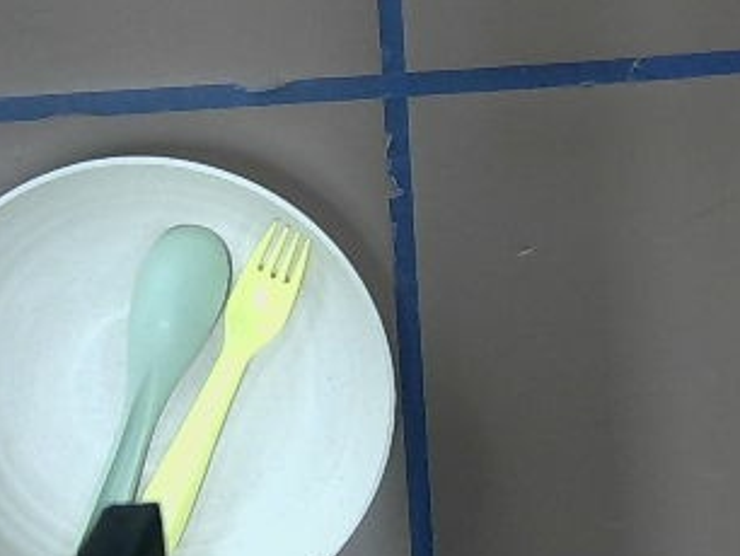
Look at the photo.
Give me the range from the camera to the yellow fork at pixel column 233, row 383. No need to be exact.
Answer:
47 centimetres
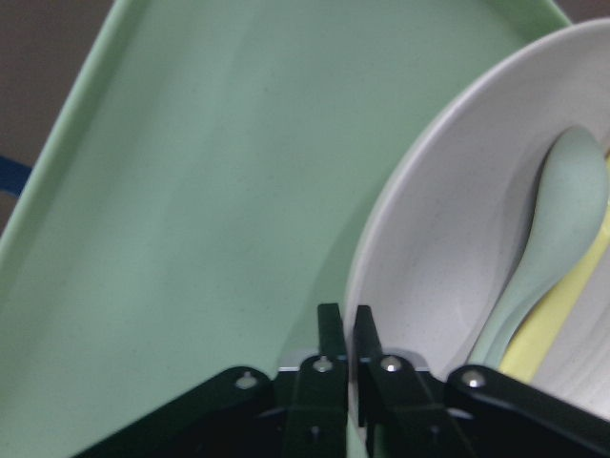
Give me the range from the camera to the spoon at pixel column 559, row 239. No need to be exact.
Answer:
17 centimetres
